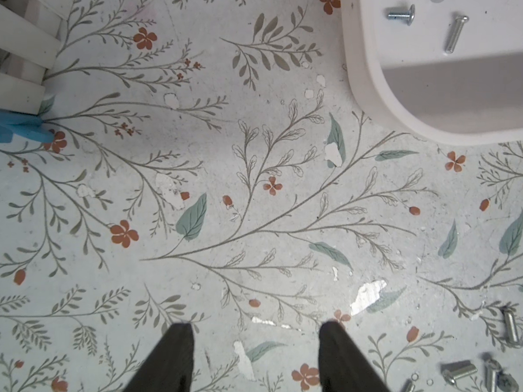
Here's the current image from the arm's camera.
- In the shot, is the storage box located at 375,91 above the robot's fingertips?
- Yes.
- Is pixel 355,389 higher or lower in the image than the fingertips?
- In the image, pixel 355,389 appears lower than the fingertips.
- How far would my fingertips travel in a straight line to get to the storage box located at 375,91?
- About 11.1 cm straight-line.
